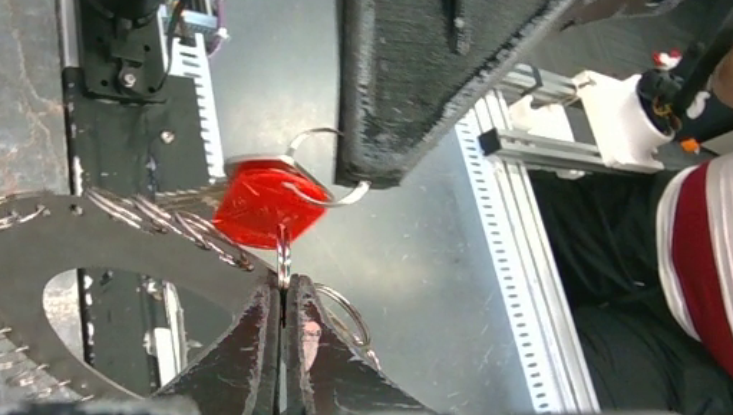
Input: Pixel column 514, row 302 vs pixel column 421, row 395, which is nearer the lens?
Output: Pixel column 421, row 395
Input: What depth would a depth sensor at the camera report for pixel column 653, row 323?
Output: 91.3cm
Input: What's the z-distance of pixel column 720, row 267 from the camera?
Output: 86.1cm
